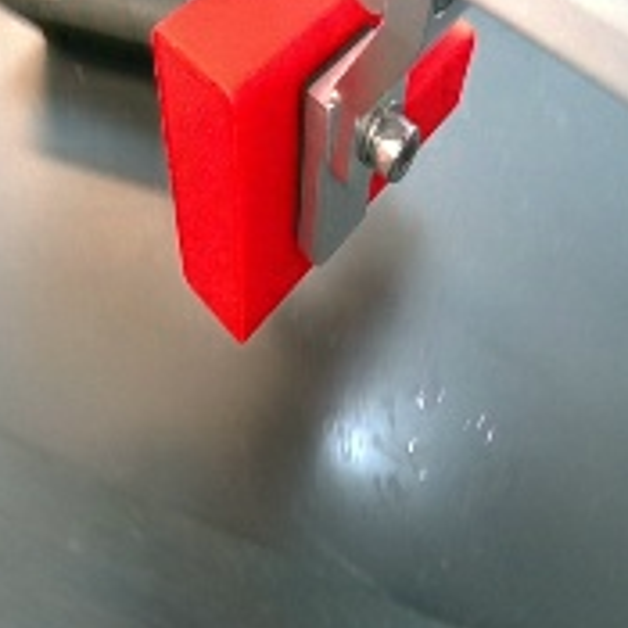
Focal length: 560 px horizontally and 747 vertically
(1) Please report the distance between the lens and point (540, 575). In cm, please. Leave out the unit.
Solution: 16.8
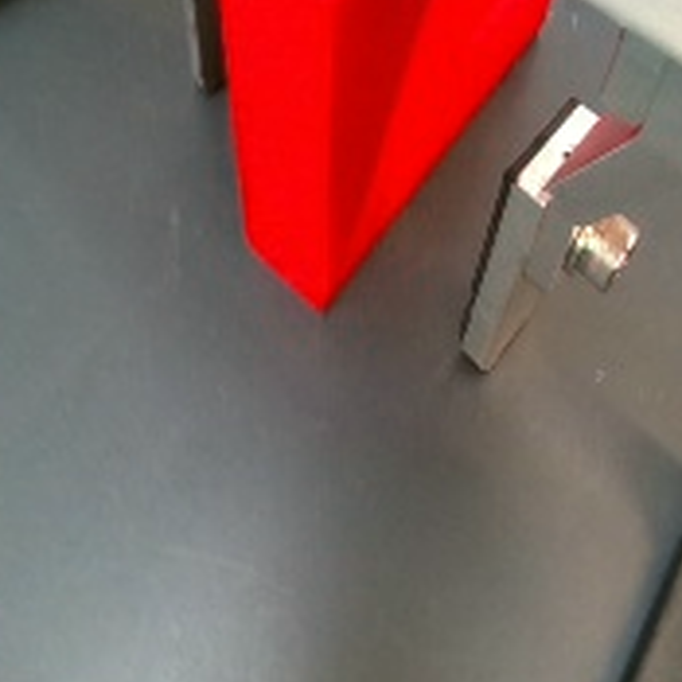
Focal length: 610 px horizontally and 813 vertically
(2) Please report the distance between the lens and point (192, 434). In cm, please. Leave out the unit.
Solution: 12.4
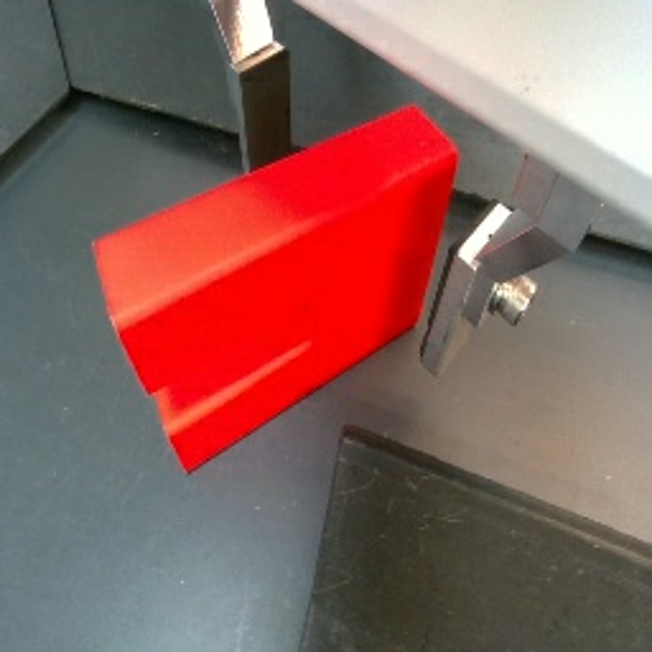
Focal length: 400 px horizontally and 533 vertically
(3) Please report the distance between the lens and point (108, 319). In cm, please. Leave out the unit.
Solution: 16.7
